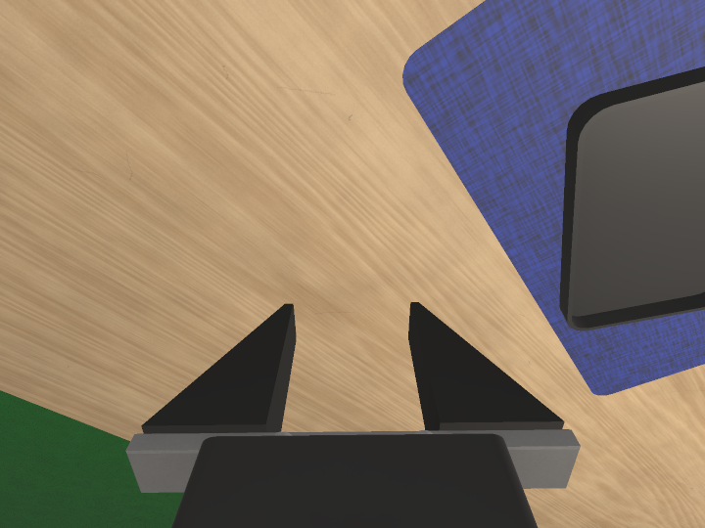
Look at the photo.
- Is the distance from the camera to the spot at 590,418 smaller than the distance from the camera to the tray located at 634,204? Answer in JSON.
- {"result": false}
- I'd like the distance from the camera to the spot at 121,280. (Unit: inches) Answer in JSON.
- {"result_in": 10.7}
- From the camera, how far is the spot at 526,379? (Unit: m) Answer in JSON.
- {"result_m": 0.348}
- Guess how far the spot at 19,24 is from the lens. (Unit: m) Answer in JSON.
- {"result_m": 0.179}
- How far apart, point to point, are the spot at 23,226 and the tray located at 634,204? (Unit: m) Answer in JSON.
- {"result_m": 0.340}
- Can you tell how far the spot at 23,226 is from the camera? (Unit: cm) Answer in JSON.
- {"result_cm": 24.5}
